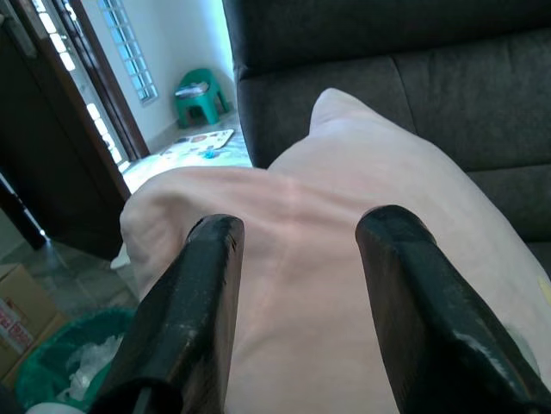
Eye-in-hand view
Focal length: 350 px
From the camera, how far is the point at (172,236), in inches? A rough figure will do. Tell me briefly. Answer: The estimated depth of the point at (172,236) from the camera is 8in.
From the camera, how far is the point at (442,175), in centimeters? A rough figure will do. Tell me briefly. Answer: In camera coordinates, the point at (442,175) has a depth of 29cm.
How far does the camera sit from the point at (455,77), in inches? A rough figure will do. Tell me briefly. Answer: The depth of the point at (455,77) is 20in.
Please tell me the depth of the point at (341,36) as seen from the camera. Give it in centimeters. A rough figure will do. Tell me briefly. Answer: From the viewpoint of this photo, the point at (341,36) is 53cm away.
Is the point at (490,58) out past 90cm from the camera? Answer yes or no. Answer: no
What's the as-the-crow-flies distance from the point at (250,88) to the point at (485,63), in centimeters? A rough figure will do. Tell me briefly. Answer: The point at (250,88) and the point at (485,63) sit about 36cm from each other.
